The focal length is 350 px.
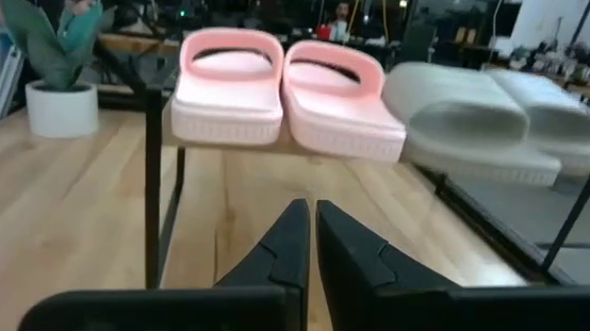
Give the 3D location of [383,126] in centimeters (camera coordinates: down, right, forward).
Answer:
(-2.6, 5.8, 22.8)

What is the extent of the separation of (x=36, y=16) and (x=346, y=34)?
14.363ft

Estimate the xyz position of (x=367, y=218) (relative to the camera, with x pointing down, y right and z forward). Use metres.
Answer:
(0.071, 0.097, 0.469)

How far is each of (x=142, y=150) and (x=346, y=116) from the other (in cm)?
42.4

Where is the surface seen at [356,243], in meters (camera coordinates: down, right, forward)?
(0.017, 0.013, 0.076)

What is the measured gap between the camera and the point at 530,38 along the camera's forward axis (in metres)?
3.833

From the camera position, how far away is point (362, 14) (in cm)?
449.3

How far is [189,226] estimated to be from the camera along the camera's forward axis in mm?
393

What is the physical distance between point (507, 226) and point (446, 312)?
508 mm

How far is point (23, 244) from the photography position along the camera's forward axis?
0.326 meters

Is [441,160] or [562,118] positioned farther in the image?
[562,118]

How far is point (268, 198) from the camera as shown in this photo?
0.479 m

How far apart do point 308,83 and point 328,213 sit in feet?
0.794

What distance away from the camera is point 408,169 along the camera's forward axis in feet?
2.153

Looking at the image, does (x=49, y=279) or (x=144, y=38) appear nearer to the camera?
(x=49, y=279)

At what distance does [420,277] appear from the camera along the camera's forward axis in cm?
6.2

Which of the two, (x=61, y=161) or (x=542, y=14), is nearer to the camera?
(x=61, y=161)

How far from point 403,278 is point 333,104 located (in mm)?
219

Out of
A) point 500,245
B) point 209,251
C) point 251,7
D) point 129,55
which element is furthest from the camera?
point 129,55

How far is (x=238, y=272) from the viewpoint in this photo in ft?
0.211

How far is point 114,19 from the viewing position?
183.2 centimetres

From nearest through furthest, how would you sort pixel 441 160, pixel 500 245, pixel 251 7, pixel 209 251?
pixel 441 160 < pixel 209 251 < pixel 500 245 < pixel 251 7

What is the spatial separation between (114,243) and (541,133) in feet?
1.319
